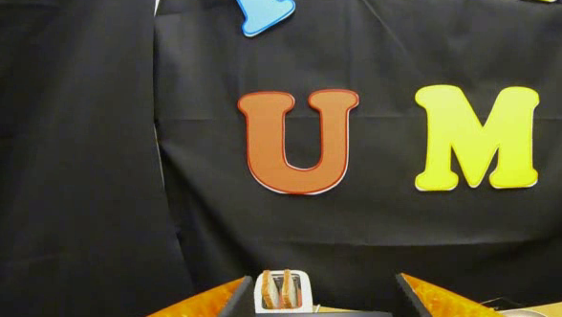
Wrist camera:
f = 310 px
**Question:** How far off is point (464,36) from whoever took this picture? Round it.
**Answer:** roughly 59 centimeters

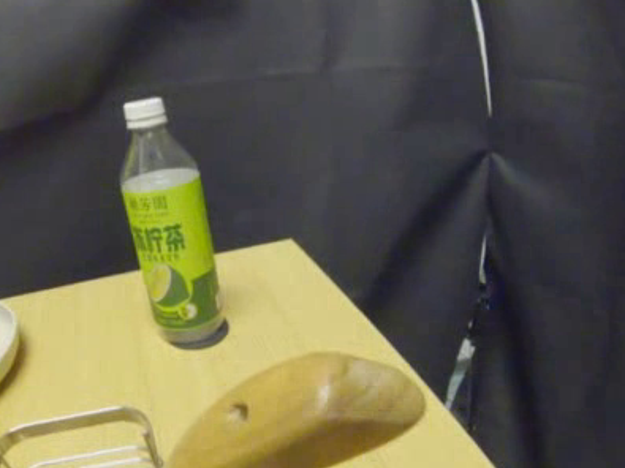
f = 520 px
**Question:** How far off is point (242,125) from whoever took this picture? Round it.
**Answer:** roughly 68 centimeters

